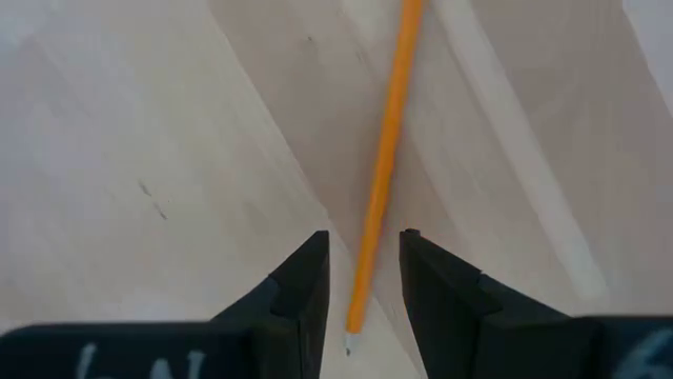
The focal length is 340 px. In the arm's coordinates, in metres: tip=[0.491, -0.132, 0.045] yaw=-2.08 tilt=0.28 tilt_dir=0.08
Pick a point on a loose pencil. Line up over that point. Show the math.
Loose pencil: pixel (384, 170)
Spot straight below the gripper: (378, 216)
Offset right in the image ≈ 0.002 m
Offset up in the image ≈ 0.022 m
Image right, in the arm's axes = (cos(yaw), sin(yaw)) = (cos(-2.08), sin(-2.08)) = (-0.487, -0.873)
Image up, in the arm's axes = (-sin(yaw), cos(yaw)) = (0.873, -0.487)
Move = offset right · image right + offset up · image up = 0.002 · (-0.487, -0.873) + 0.022 · (0.873, -0.487) = (0.018, -0.012) m
Goal = tip + move = (0.491, -0.132) + (0.018, -0.012) = (0.509, -0.144) m
Distance to move = √(0.018² + (-0.012)²) = 0.022 m
Lined up before moving (within 0.02 m)? 0.022 ≥ 0.02, so no
